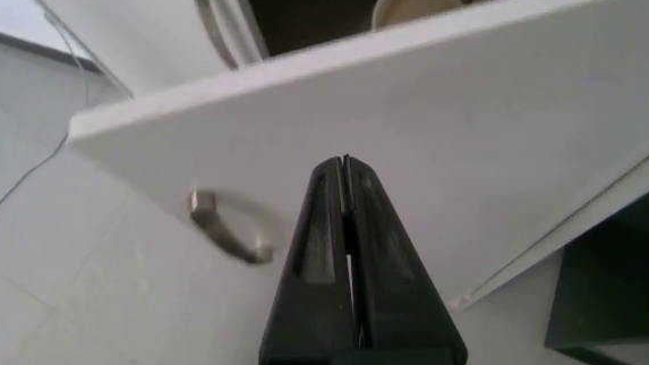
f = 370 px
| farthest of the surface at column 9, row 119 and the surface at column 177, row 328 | surface at column 9, row 119 |
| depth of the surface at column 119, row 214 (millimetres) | 1037 |
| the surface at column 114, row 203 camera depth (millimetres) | 1059 |
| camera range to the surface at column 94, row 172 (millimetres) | 1130 |
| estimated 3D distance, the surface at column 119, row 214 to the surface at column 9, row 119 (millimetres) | 712 |
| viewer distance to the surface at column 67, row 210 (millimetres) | 1085 |
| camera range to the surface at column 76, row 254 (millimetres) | 1002 |
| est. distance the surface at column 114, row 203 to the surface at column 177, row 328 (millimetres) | 436 |
